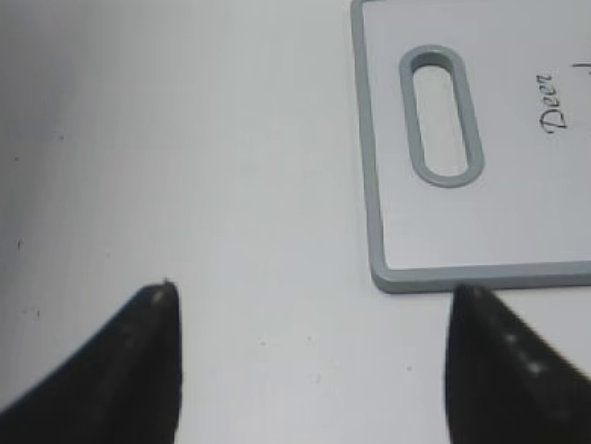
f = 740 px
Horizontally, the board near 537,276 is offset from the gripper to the right.
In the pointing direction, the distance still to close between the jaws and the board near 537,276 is 9 inches.
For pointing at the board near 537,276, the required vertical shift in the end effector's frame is down.
